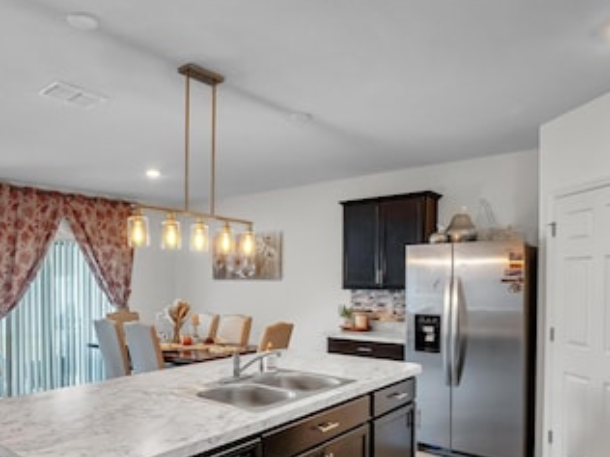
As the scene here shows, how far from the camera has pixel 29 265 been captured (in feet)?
17.4

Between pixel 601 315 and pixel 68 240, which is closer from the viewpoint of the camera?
pixel 601 315

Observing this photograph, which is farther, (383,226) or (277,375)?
(383,226)

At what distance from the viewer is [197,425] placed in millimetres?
1637

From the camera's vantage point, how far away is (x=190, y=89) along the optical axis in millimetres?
2886

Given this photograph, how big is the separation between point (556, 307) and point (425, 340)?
40.4 inches

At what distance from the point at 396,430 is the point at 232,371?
98 cm

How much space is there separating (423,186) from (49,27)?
12.0 ft

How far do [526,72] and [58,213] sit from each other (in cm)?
495

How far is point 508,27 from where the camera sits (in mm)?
2372

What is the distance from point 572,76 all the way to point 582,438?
2141 mm

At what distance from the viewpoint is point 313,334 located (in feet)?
18.3

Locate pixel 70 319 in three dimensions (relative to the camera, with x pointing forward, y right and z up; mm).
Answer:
(5908, -3002, -1163)

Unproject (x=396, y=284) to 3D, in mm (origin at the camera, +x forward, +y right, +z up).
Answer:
(4712, 830, -555)

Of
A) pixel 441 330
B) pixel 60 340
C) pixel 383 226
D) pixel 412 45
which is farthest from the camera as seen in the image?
pixel 60 340

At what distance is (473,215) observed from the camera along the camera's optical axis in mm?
4718

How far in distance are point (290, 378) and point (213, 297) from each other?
13.7 feet

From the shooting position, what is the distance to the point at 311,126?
3.63 m

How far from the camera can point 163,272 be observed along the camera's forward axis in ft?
22.5

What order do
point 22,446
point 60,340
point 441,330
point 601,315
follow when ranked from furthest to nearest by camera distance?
point 60,340
point 441,330
point 601,315
point 22,446

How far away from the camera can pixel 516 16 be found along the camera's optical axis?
2278mm

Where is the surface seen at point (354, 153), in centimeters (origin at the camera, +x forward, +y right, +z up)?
(443, 39, 61)

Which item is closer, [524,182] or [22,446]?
[22,446]
